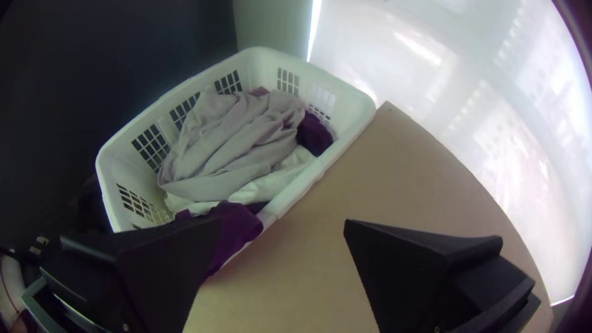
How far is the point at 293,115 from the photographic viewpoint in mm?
503

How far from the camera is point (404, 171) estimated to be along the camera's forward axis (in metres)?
0.345

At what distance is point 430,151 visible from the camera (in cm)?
36.8

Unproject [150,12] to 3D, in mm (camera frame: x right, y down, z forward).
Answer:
(-570, -694, 600)

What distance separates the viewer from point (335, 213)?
30.8 centimetres

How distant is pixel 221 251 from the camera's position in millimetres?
237

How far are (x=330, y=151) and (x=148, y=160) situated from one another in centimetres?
46.4

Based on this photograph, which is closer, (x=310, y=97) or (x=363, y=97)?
(x=363, y=97)

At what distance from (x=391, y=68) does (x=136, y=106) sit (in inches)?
44.25

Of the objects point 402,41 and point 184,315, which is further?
point 402,41

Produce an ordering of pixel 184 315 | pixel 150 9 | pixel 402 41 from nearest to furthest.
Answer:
1. pixel 184 315
2. pixel 402 41
3. pixel 150 9

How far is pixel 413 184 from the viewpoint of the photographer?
0.330 m

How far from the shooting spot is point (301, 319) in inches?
9.09

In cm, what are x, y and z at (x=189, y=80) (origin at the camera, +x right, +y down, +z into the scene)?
(-23.8, -23.3, 47.9)

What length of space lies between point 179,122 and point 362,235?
1.820ft

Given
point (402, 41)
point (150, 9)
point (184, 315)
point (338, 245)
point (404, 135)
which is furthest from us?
point (150, 9)

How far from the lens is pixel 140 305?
1.69 inches

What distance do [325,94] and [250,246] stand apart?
15.61 inches

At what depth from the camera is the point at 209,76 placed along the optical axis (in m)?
0.507

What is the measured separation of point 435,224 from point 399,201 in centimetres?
8.6

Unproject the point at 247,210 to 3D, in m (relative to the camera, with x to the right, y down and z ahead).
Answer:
(-0.043, 0.051, 0.266)

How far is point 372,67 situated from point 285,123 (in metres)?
0.392

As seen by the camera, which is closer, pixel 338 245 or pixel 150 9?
pixel 338 245
